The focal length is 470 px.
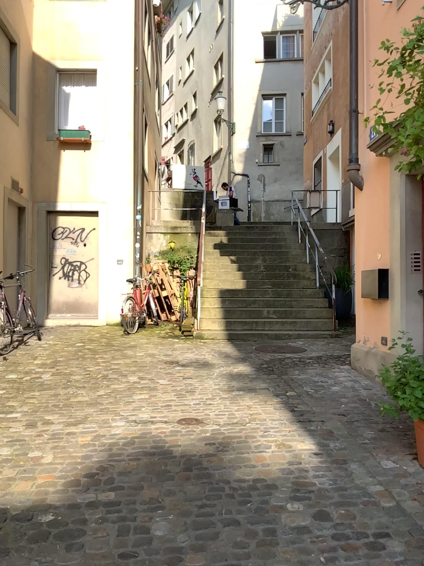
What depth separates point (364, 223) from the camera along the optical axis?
16.0ft

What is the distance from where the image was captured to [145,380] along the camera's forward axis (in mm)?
4746

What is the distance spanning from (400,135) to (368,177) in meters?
1.92

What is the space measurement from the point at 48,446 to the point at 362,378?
2989 mm

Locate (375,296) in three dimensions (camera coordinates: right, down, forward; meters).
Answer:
(1.61, 0.15, 4.66)

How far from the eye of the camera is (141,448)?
3104 millimetres

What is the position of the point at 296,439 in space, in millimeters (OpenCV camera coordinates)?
(563, 1074, 3191)

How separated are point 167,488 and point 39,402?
1.97 metres

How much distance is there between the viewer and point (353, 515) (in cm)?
228

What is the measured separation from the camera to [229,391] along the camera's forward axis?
434 cm

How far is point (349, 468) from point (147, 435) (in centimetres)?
138

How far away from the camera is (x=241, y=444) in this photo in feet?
10.3

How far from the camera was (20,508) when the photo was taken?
241 centimetres

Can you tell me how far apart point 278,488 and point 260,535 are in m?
0.43

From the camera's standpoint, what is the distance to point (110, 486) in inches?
103

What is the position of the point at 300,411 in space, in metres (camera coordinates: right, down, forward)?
(0.70, 1.04, 3.76)

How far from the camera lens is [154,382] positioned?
15.3ft
